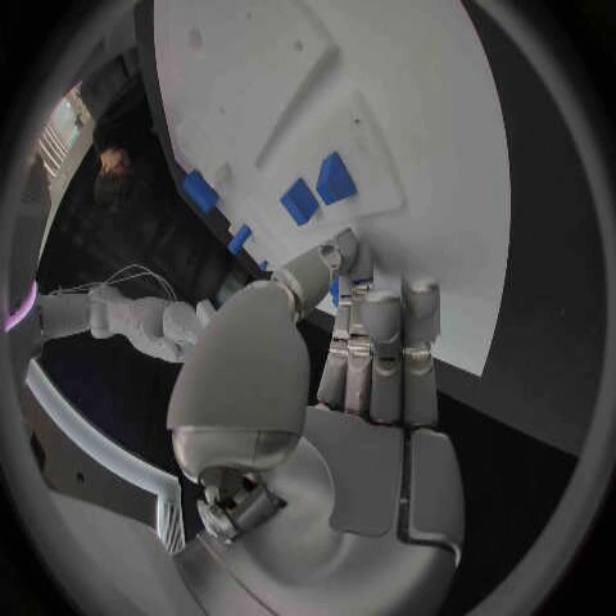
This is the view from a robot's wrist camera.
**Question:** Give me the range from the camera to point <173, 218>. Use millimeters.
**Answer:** 661

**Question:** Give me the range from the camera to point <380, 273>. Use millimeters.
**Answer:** 140

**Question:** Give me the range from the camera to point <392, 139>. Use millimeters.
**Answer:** 60

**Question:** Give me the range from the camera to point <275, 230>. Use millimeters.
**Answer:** 209

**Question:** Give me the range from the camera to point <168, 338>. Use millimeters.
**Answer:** 295

